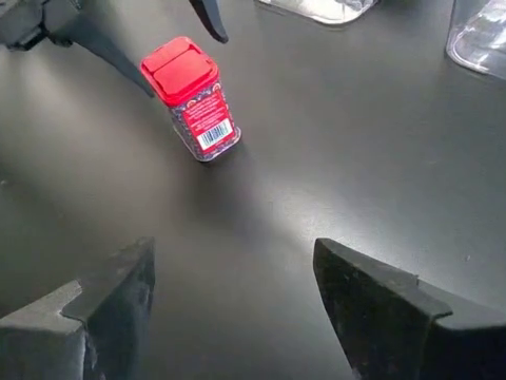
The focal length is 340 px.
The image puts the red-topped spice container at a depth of 26.0 cm.
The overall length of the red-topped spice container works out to 10.1 cm.
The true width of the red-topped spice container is 4.4 cm.
